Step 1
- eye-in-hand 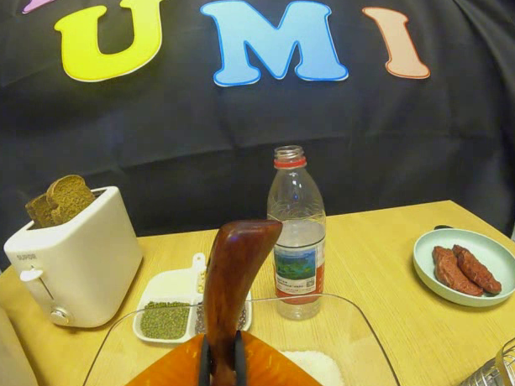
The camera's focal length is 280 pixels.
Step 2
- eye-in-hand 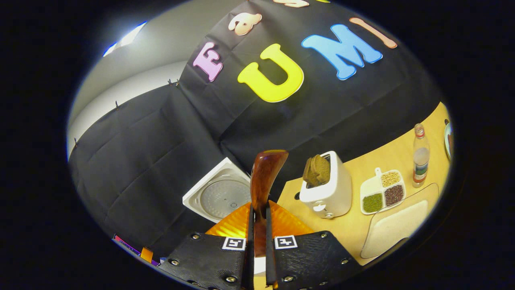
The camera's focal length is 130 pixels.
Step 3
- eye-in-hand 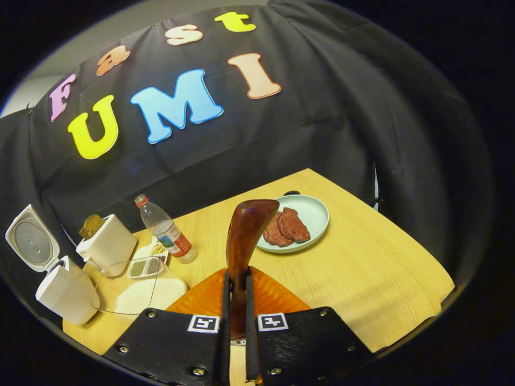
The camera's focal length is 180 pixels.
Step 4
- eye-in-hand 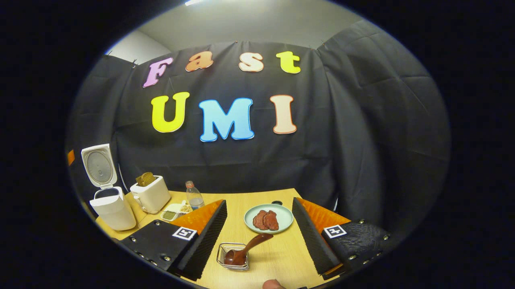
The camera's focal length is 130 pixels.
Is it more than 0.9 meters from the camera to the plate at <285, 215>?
No
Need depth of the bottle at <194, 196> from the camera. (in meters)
About 0.404 meters.
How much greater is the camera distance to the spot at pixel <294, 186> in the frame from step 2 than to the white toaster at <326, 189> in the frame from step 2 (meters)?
Roughly 0.414 meters farther from the camera.
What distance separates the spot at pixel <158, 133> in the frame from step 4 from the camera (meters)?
The depth is 0.714 meters.
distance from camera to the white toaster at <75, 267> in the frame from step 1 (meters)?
Depth: 0.265 meters.
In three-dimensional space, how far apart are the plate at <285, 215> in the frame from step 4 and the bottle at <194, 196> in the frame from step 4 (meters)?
Somewhere around 0.360 meters.
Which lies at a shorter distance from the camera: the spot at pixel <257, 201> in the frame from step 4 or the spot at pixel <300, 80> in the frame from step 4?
The spot at pixel <257, 201> in the frame from step 4, by the look of it.
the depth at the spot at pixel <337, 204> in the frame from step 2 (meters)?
0.294 meters or so.
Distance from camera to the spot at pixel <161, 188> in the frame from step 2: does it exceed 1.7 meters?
No
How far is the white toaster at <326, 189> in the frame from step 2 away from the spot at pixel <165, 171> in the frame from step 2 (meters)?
Somewhere around 1.013 meters.
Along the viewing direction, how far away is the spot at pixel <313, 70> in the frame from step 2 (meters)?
About 0.454 meters.
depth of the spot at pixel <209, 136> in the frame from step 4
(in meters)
Close to 0.776 meters.
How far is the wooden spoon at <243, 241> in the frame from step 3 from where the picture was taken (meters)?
The depth is 0.103 meters.
